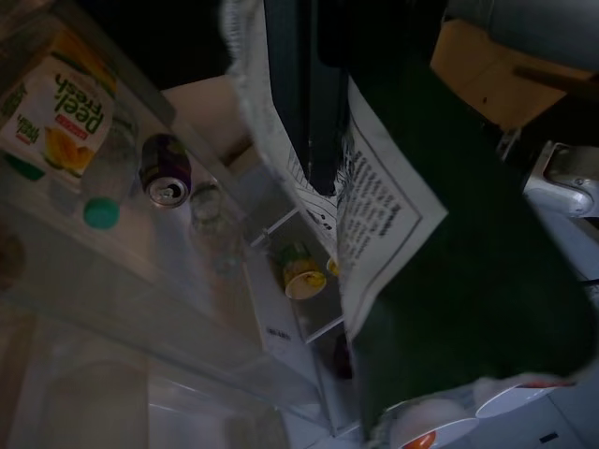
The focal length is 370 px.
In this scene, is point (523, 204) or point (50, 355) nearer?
point (523, 204)

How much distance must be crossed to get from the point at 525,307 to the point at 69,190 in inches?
14.34

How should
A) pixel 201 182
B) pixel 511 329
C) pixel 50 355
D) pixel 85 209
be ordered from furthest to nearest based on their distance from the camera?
pixel 201 182 → pixel 85 209 → pixel 50 355 → pixel 511 329

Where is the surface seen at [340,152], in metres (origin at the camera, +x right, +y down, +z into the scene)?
(0.008, -0.016, 0.077)

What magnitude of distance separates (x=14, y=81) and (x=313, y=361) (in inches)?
23.23

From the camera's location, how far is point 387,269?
0.215 feet

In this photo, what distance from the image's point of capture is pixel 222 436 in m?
0.394

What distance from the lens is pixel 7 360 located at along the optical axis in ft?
0.679

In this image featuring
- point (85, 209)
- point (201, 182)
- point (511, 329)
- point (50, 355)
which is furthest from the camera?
point (201, 182)

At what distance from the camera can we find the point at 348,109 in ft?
0.224

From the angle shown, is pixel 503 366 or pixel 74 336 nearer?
pixel 503 366

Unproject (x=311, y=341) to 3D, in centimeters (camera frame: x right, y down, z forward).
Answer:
(1.9, 20.8, 69.3)

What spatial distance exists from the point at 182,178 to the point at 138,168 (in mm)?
55

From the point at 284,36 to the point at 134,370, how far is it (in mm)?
266

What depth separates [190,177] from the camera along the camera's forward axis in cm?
50.0

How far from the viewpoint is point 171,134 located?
51.5 centimetres

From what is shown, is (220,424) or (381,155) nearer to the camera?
(381,155)

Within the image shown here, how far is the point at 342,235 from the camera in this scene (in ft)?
0.250

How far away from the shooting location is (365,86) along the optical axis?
63 millimetres

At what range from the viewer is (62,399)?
0.215 m

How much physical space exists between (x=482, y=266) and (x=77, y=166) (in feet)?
1.172

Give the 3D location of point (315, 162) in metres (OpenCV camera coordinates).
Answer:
(0.003, -0.015, 0.081)
